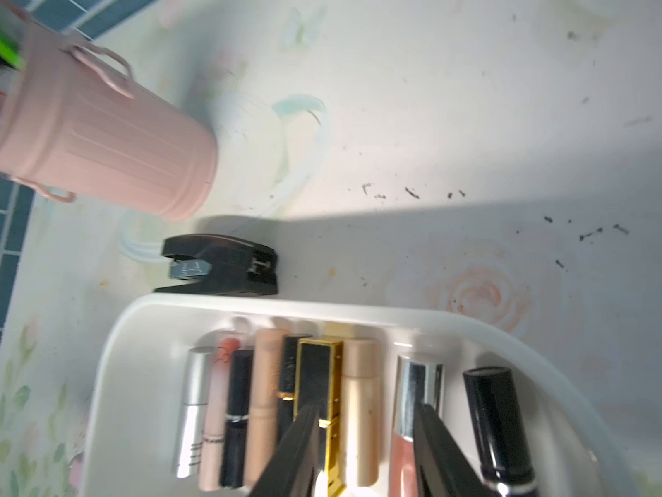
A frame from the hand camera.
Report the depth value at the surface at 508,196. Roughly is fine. 134 millimetres.
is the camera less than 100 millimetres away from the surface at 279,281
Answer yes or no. No.
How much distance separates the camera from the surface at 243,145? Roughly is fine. Somewhere near 250 millimetres.
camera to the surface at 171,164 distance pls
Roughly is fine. 234 millimetres, roughly.
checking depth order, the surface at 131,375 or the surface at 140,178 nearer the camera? the surface at 131,375
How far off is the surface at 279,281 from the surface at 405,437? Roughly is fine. Best guess: 123 millimetres.
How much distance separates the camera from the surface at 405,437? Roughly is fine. That's 115 millimetres.
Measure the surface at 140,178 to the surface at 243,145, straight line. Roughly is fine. I get 79 millimetres.
